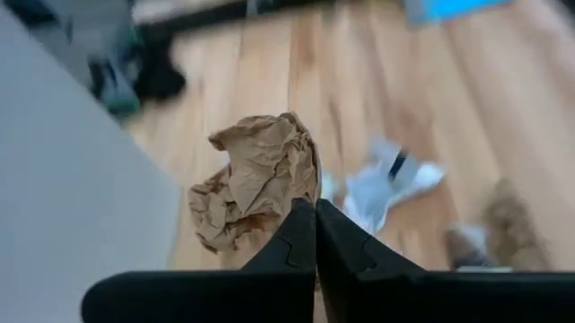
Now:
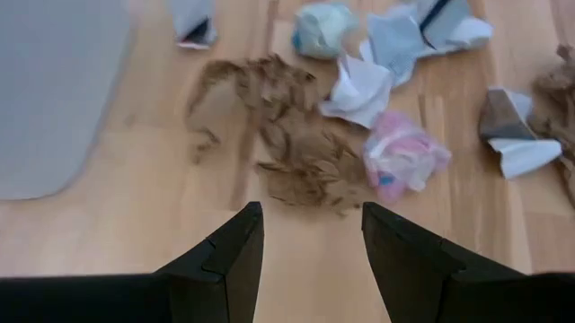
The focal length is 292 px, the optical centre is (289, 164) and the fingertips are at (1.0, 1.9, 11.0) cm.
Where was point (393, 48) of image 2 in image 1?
[369, 200]
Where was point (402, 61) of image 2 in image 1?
[378, 209]
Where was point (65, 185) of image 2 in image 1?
out of view
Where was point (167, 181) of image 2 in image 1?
out of view
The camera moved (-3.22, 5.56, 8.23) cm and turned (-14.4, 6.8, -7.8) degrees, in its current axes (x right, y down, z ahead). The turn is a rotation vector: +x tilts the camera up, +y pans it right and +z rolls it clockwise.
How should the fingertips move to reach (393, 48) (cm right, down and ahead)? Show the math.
Same point in image 1: (369, 200)
Lens distortion: small
With the camera's turn undone = (369, 200) rotated by (14.4, -6.8, 7.8) degrees = (332, 134)
Shift in y = 134 − 48 = 86 px
Pixels from centre = 134 − 164 = -30 px
Depth = (focal length × move down − pixels from centre × move ahead) ÷ shift = (292 × 5.56 − (-30) × 8.23) ÷ 86 = (1623.52 − (-246.9)) ÷ 86 = 1870.42 ÷ 86 = 21.7 cm
Right of the camera = (x − centre x) × depth ÷ focal length = (393 − 289) × 21.7 ÷ 292 = 7.7 cm
Down from the camera = (y − centre y) × depth ÷ focal length = (48 − 164) × 21.7 ÷ 292 = -8.6 cm
From the fingertips = (right, down, depth) − fingertips = (7.7, -8.6, 21.7) − (1.0, 1.9, 11.0) = (6.7, -10.5, 10.7) cm
Between the fingers? no
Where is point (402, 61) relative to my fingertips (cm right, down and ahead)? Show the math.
Same point in image 1: (378, 209)
Lens distortion: small
With the camera's turn undone = (378, 209) rotated by (14.4, -6.8, 7.8) degrees = (339, 144)
Shift in y = 144 − 61 = 83 px
Pixels from centre = 144 − 164 = -20 px
Depth = (focal length × move down − pixels from centre × move ahead) ÷ shift = (292 × 5.56 − (-20) × 8.23) ÷ 83 = (1623.52 − (-164.6)) ÷ 83 = 1788.12 ÷ 83 = 21.5 cm
Right of the camera = (x − centre x) × depth ÷ focal length = (402 − 289) × 21.5 ÷ 292 = 8.3 cm
Down from the camera = (y − centre y) × depth ÷ focal length = (61 − 164) × 21.5 ÷ 292 = -7.6 cm
From the fingertips = (right, down, depth) − fingertips = (8.3, -7.6, 21.5) − (1.0, 1.9, 11.0) = (7.3, -9.5, 10.5) cm
Between the fingers? no
